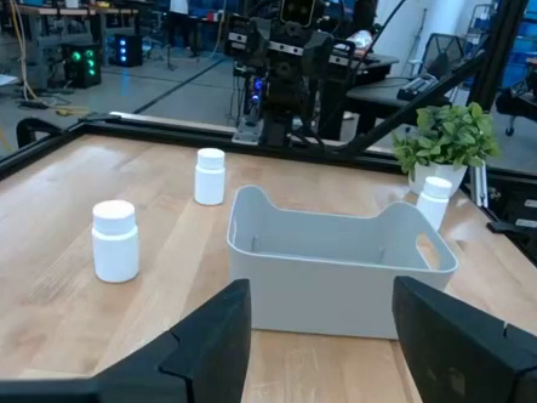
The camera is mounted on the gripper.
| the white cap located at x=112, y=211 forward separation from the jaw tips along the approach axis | 240 mm |
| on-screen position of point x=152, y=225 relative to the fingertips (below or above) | above |
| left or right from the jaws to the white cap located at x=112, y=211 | left |
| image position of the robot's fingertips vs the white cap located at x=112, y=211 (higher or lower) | lower |
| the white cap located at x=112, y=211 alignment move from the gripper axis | left 167 mm, down 58 mm |
